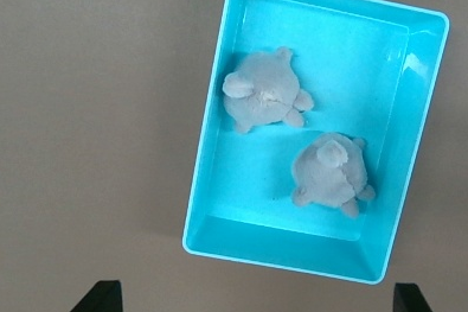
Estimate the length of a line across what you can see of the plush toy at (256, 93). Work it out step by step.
Actual size ~ 9.0 cm
Endpoints: (224, 100), (299, 85)
Size in pixels = sqrt((299 - 224)**2 + (100 - 85)**2) = 76 px
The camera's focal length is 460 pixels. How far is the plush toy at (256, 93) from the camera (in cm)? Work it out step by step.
Depth = focal length * actual size / size in pixels = 460 * 9.0 / 76 = 54.5 cm
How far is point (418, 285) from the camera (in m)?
0.664
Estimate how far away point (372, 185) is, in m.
0.628
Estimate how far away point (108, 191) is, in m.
0.616
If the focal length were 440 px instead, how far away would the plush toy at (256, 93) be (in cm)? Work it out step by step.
Depth = focal length * actual size / size in pixels = 440 * 9.0 / 76 = 52.1 cm
